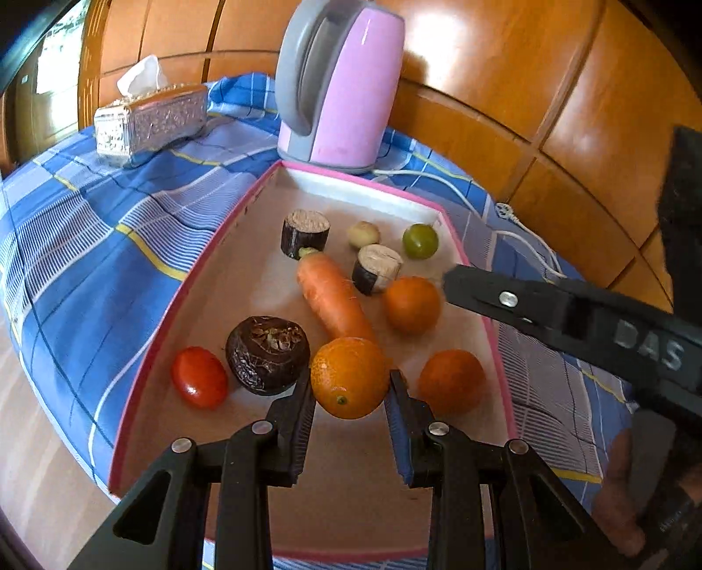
Compute the depth of point (210, 358) in camera coordinates. [mm] Roughly is fine. Number only. 110
Depth estimate for the pink electric kettle at (338, 83), please. [mm] Roughly is fine. Number only. 220
Tell me if the pink-rimmed tray at (175, 307) is farther away than the carrot at (334, 294). True or false? false
Depth of point (289, 522) from the viewer in mm? Roughly is fine. Number only. 89
